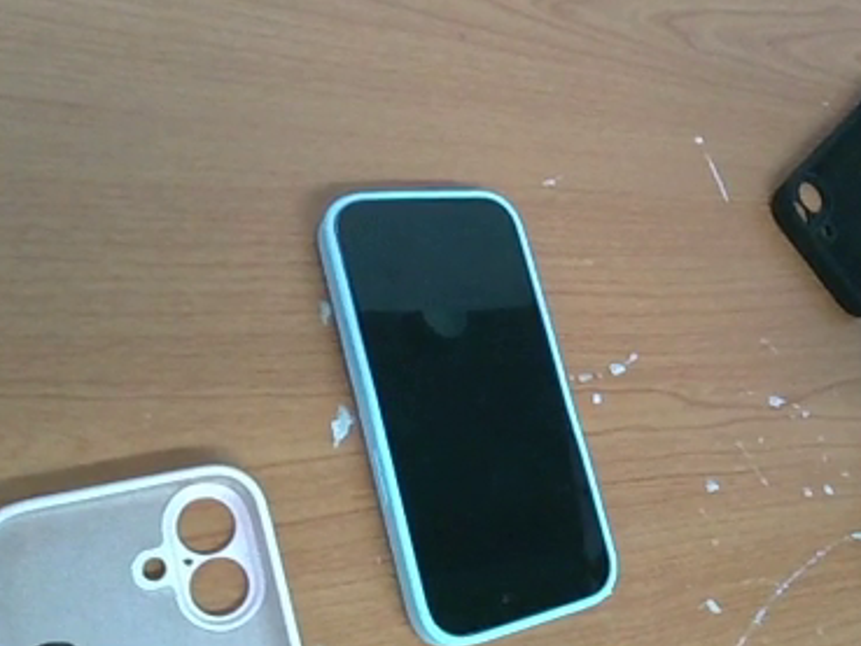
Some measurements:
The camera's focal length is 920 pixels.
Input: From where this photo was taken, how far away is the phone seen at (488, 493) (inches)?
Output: Maybe 11.6 inches.
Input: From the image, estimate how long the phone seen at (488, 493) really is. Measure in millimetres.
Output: Probably 150 millimetres.
